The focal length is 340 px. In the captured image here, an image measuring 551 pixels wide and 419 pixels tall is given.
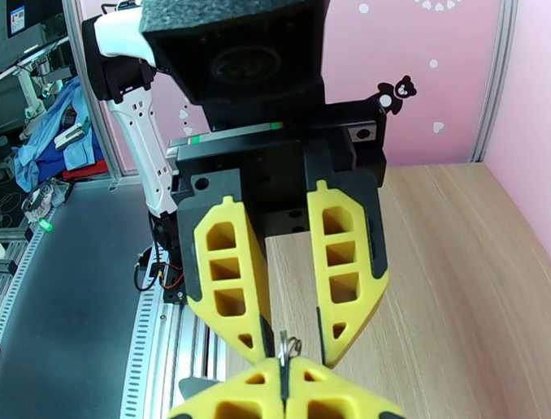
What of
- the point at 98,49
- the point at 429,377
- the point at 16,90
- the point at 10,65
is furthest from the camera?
the point at 16,90

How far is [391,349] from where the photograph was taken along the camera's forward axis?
0.477m

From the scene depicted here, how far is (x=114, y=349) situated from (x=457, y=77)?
0.960 metres

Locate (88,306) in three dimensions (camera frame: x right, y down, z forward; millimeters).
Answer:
(-349, 181, 545)

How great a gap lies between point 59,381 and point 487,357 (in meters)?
0.714

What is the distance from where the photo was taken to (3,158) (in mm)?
2169

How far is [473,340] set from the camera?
0.464 m

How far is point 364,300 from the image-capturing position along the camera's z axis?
0.376 feet

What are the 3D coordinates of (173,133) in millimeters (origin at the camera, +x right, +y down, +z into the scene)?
(-253, -187, 810)

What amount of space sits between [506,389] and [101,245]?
0.813 metres

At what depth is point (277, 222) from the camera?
17.2cm

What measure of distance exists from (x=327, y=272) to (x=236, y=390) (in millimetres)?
57

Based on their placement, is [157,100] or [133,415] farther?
[157,100]

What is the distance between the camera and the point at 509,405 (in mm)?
362

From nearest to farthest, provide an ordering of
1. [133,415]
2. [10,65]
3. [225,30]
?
[225,30]
[133,415]
[10,65]

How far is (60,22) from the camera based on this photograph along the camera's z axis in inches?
26.14

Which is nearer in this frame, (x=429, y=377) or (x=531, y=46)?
(x=429, y=377)

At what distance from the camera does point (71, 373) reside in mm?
442

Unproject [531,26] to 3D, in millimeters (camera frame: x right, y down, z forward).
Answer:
(615, -441, 539)

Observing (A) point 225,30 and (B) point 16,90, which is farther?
(B) point 16,90

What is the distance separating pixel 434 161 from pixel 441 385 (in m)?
0.653

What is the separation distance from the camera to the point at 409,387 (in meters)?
0.425

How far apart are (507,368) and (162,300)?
60.6cm
